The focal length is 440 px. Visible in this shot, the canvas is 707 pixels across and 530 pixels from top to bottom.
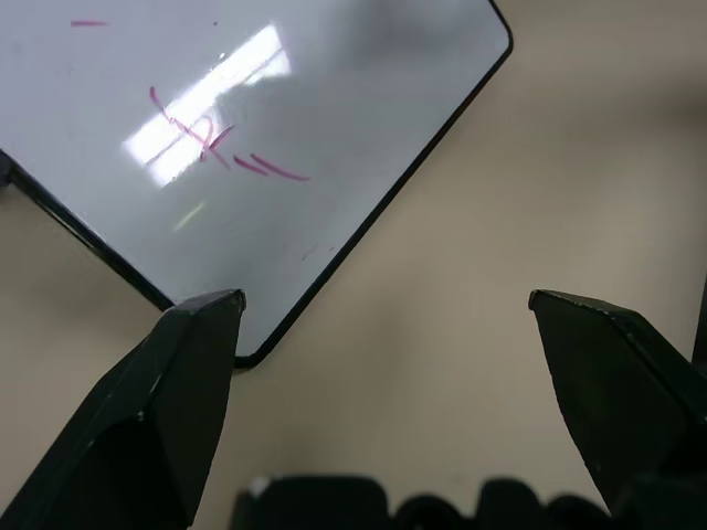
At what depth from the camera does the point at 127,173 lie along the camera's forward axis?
0.509 feet

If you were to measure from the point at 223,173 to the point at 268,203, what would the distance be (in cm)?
2.2

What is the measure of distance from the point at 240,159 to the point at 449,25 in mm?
158

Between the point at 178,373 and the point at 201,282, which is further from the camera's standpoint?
the point at 201,282

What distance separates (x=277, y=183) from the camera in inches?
7.28

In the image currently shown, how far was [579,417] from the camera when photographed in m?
0.08

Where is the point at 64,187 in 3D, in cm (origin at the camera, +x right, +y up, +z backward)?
(-9.7, 2.7, -14.5)

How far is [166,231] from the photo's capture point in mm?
160

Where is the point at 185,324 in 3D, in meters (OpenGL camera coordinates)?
(-0.028, -0.009, -0.072)

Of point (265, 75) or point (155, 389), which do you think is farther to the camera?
point (265, 75)

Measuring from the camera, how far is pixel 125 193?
0.15m

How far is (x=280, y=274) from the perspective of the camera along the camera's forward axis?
0.18m

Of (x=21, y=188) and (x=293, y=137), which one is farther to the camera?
(x=293, y=137)

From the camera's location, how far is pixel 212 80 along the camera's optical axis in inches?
6.85

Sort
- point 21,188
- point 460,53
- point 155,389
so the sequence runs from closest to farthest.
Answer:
point 155,389
point 21,188
point 460,53

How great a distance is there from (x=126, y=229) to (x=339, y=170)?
3.69 inches

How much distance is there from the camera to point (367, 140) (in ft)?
0.69

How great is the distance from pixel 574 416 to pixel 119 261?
0.15 meters

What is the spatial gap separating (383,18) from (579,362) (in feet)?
0.68

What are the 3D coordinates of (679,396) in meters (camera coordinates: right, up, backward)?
(0.046, -0.018, -0.059)

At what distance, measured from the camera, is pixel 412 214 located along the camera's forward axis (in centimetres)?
23.9

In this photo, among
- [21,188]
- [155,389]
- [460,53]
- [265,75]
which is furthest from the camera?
[460,53]

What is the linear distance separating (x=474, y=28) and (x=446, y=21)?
0.02m
